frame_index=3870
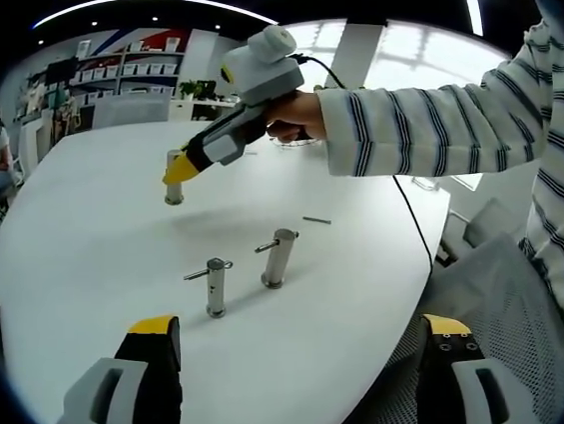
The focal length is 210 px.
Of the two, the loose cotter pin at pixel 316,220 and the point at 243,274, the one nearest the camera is the point at 243,274.
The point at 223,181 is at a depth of 41.6 cm.
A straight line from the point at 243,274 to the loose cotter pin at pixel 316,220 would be 18.4 cm long.
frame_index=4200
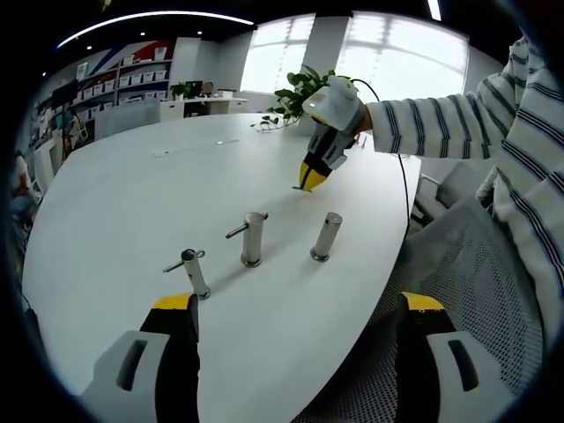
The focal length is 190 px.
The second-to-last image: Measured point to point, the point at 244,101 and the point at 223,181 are 24.8 cm apart.
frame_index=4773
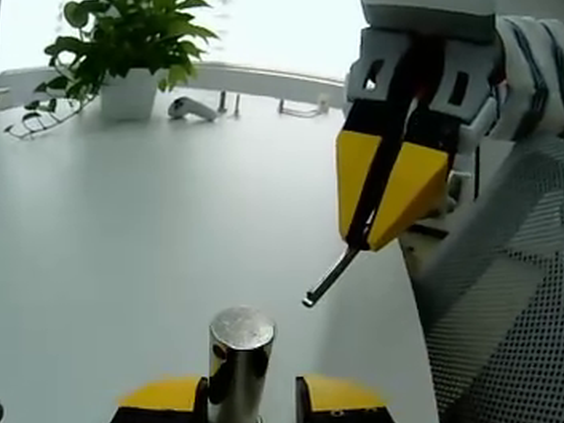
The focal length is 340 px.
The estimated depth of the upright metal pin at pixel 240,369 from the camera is 9.2 cm.
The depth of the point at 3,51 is 251.8 cm.
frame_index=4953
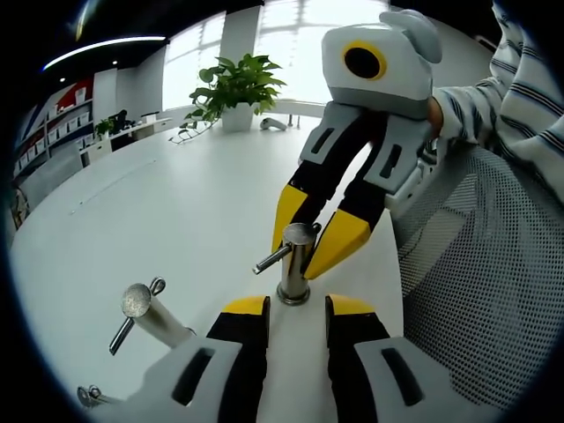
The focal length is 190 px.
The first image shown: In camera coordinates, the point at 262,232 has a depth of 30.0 cm.
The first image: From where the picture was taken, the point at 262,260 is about 25.0 cm away.
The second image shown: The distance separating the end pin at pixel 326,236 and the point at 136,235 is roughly 26.2 cm.
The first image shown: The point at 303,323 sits 18.5 cm from the camera.
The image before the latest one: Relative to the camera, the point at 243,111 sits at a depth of 106.5 cm.
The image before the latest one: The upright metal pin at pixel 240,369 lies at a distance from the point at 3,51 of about 432.8 cm.
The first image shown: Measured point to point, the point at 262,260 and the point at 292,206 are 16.4 cm apart.
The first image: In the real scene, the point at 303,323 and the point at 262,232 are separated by 14.8 cm, point to point.
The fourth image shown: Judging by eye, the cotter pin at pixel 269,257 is 9.5 cm from the camera.
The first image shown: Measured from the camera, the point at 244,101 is 18.6 cm away.
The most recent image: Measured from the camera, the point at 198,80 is 230.7 cm away.
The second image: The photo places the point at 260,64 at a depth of 283.4 cm.
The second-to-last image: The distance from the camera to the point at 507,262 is 20.5 cm.
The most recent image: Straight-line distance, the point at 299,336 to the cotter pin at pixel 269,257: 6.8 cm.
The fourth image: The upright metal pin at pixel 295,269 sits 11.1 cm from the camera.
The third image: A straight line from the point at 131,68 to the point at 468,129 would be 69.6 cm long.
